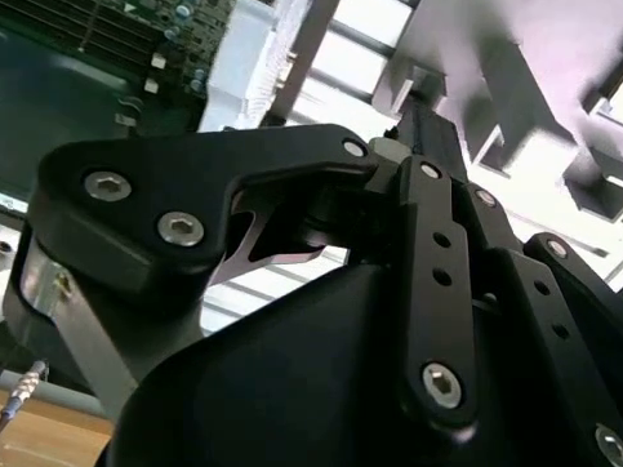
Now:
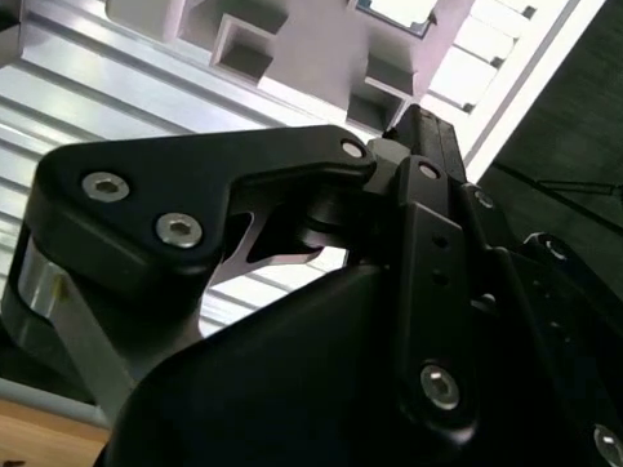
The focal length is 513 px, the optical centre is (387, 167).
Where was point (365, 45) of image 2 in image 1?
[590, 140]
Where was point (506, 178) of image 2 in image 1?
hidden
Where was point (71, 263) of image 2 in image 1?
on the gripper
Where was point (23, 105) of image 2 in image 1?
hidden
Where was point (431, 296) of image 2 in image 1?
on the gripper
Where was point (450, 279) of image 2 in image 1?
on the gripper
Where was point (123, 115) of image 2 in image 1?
hidden
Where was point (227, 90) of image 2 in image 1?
hidden
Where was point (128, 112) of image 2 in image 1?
hidden
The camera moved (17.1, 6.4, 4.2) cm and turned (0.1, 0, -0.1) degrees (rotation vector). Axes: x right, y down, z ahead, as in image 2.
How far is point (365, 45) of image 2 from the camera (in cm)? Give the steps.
In image 1: (590, 140)
Lens distortion: small
Without the rotation = (590, 140) rotated by (-0.1, 0, 0.1) degrees = (590, 141)
Parallax in x = 590 - 365 = 225 px
Pixels from centre = 590 - 387 = 203 px
Depth = (focal length × move right - pixels from centre × move ahead) / parallax = (513 × 17.1 - 203 × 4.2) / 225 = (8772.3 - 852.6) / 225 = 7919.7 / 225 = 35.2 cm
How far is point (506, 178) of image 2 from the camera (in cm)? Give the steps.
In image 1: hidden, so can't triangulate
Depth by eye ≈ 136.7 cm
